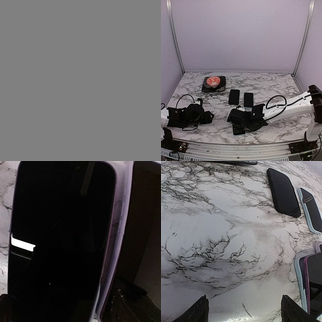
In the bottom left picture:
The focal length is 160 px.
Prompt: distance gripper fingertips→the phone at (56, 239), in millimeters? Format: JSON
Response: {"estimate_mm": 46}

